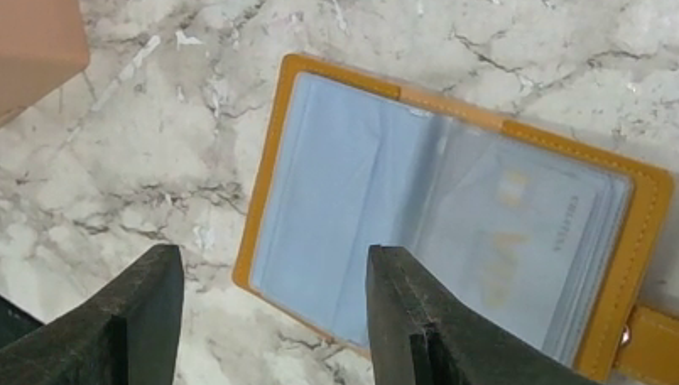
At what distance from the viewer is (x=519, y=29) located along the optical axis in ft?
0.812

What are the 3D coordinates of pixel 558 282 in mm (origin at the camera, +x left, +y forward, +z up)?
(-67, 229, -28)

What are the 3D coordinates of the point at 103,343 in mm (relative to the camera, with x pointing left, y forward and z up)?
(30, 92, -19)

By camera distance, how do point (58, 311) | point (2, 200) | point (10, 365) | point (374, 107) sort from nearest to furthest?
point (10, 365), point (374, 107), point (58, 311), point (2, 200)

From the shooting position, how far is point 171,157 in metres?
0.348

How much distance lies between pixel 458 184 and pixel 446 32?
0.183 ft

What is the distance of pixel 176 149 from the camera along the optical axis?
0.346m

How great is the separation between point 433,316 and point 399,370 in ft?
0.044

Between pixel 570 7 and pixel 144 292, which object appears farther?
pixel 570 7

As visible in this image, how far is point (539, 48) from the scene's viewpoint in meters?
0.244

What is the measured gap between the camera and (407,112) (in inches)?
10.32

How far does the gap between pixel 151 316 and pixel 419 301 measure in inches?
1.68

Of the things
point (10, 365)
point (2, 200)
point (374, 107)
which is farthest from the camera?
point (2, 200)

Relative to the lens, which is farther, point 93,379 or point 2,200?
point 2,200

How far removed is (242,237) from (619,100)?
159 mm

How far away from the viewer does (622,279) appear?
21.9 centimetres

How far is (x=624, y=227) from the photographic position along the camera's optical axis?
0.716 ft

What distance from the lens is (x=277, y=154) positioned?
29.7 centimetres

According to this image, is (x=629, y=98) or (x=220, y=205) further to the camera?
(x=220, y=205)

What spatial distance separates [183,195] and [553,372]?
28.0cm

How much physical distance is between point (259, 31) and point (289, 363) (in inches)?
5.63

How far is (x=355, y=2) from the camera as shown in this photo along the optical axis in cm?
28.4

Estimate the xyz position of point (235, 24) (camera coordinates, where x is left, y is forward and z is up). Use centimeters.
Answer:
(4.6, 32.0, 7.5)
